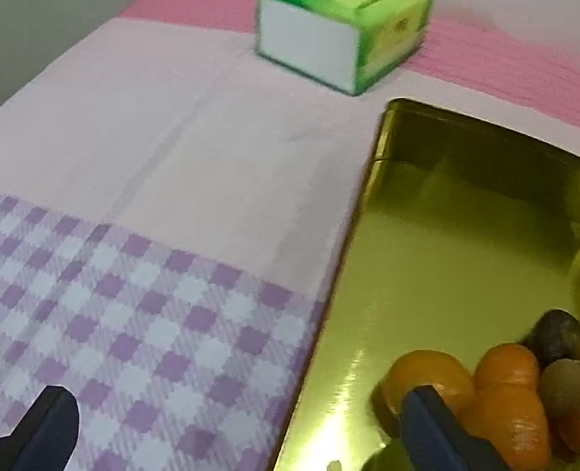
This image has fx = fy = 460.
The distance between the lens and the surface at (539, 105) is 35.9cm.
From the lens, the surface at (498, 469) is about 7.4cm away.
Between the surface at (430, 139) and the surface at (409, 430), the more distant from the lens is the surface at (430, 139).
